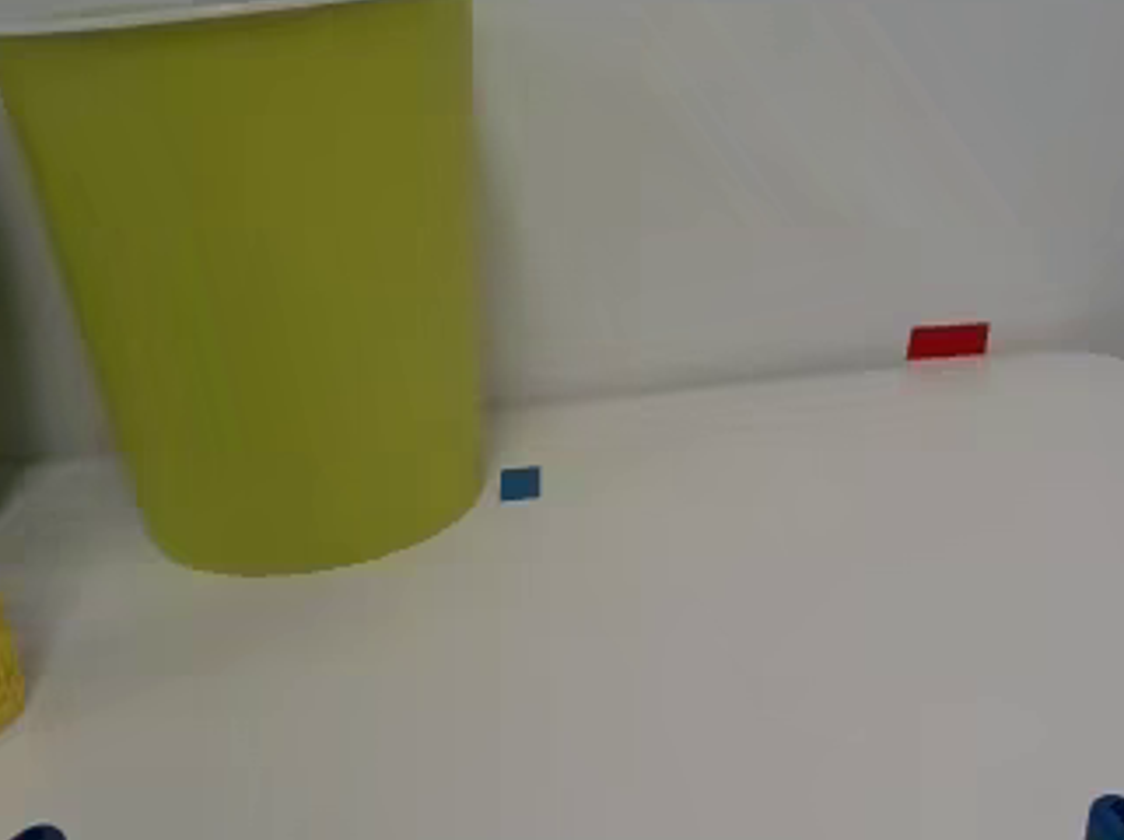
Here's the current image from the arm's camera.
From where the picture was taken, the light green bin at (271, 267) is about 20.6 in away.
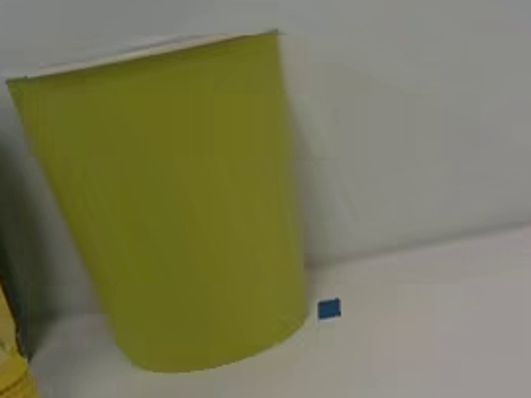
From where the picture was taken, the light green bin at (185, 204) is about 20.6 in away.
